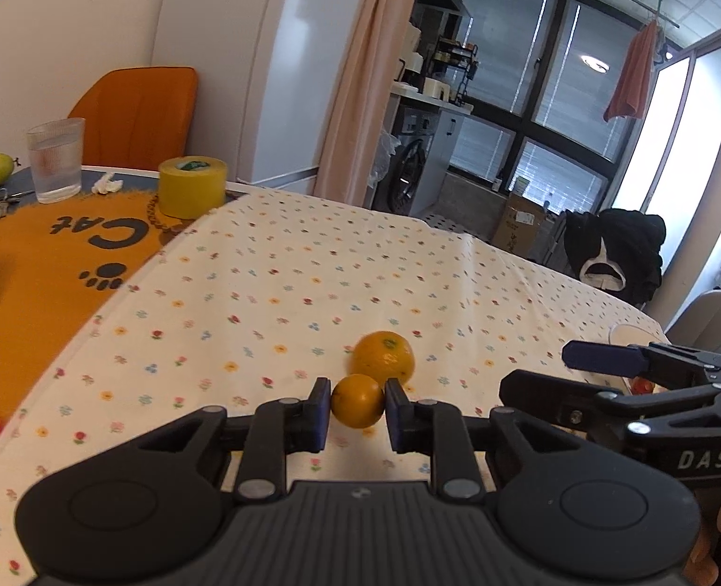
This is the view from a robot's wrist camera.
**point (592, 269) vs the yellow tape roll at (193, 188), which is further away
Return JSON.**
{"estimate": "point (592, 269)"}

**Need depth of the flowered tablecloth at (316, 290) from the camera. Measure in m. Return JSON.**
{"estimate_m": 0.285}

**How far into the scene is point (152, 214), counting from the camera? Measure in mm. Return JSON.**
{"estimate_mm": 329}

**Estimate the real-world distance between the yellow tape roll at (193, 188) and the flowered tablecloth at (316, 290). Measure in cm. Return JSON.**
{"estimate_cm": 18.3}

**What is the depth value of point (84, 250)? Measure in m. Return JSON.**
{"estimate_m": 0.253}

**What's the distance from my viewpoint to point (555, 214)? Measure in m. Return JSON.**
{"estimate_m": 2.403}

